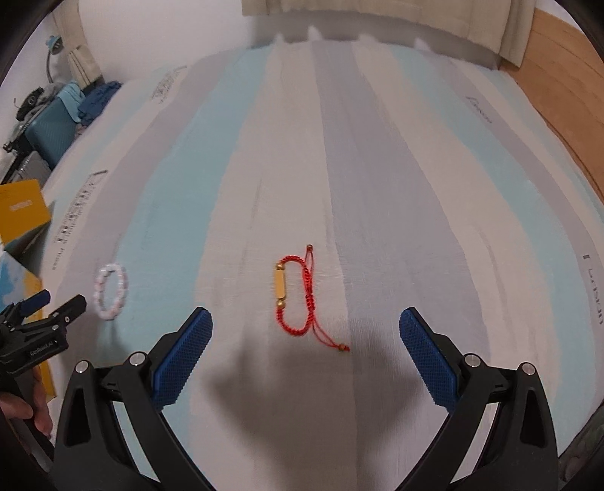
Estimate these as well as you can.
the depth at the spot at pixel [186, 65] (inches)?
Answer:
Roughly 24.1 in.
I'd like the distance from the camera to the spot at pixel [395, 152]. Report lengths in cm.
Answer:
It's about 32.2 cm away.
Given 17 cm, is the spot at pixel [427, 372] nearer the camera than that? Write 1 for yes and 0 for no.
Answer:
1
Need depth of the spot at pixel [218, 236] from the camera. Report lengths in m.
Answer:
0.247 m from the camera.
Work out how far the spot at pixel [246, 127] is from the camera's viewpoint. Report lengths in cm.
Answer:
It's roughly 37.3 cm from the lens.
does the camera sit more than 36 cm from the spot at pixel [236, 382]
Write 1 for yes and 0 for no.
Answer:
0
